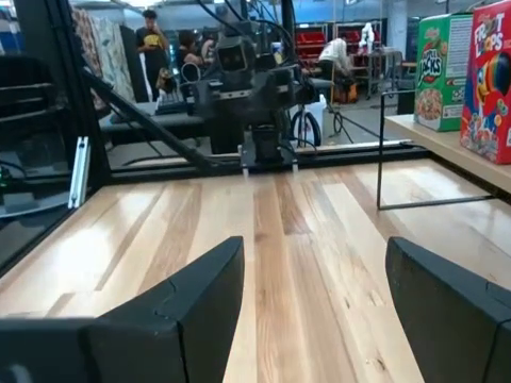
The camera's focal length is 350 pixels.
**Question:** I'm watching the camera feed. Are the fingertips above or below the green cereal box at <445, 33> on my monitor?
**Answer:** Below.

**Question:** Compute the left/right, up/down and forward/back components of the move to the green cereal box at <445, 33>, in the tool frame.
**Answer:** Right 15.7 centimeters, up 8.8 centimeters and forward 30.3 centimeters.

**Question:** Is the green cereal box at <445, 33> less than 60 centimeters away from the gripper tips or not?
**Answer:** Yes.

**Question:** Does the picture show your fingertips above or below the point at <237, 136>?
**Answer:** Below.

